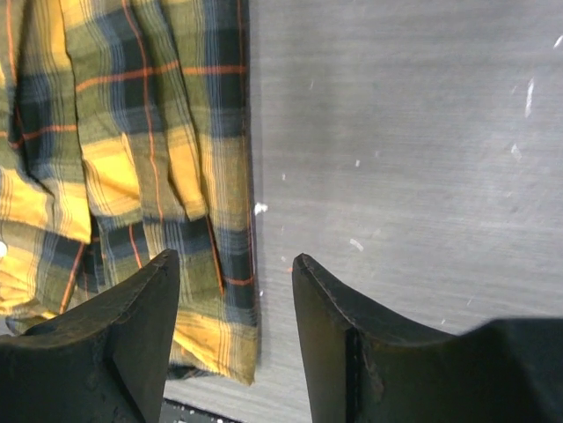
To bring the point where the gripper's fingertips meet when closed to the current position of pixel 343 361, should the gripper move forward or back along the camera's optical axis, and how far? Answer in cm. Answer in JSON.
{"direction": "back", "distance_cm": 7.1}

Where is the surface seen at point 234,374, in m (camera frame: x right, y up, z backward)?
(-0.035, -0.119, -0.274)

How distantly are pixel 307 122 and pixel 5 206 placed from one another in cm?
25.0

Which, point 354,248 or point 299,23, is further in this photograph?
point 354,248

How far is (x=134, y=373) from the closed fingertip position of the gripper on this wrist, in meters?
0.069

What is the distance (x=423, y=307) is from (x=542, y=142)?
111 mm

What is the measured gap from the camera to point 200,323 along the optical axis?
280 mm

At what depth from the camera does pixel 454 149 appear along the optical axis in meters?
0.210

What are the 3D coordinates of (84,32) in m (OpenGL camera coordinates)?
(-0.124, 0.113, -0.228)

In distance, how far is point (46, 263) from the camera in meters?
0.274

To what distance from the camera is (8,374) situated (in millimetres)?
42

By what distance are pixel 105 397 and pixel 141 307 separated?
0.087ft

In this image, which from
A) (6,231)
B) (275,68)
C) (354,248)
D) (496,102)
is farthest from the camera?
(6,231)

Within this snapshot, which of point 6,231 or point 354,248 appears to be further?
point 6,231

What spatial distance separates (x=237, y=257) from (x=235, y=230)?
0.019 meters

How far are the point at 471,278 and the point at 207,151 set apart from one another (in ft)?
0.565

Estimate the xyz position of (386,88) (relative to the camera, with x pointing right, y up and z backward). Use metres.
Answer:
(0.055, 0.065, -0.209)

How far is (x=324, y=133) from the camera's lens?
225 millimetres

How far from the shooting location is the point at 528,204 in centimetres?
21.0

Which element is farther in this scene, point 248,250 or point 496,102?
point 248,250

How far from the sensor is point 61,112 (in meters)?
0.245

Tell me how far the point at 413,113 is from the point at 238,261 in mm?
134

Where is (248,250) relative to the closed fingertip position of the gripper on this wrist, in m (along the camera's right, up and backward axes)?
(-0.004, -0.006, -0.100)

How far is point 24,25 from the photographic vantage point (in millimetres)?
222

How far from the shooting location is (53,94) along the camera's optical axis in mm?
241

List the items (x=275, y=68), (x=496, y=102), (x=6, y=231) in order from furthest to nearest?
(x=6, y=231)
(x=275, y=68)
(x=496, y=102)

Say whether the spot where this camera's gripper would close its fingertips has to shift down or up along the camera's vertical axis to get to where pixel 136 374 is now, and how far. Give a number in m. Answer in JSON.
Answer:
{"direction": "down", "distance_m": 0.018}
